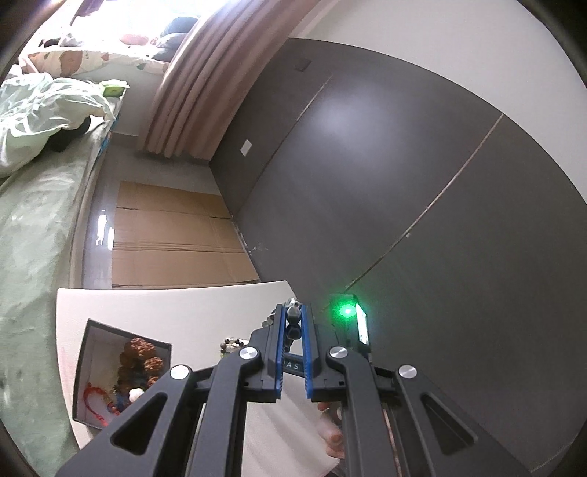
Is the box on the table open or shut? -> The box is open.
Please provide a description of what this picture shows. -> A wide-angle view of a room shows a black gripper with blue tips over a white table, with a bed and a pinkish curtain to the left and large dark panels to the right.
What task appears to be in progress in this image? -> Handling beaded items with a gripper
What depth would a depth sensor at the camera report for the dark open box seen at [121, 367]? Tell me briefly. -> 18 centimeters or so.
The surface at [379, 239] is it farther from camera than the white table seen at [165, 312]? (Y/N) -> Y
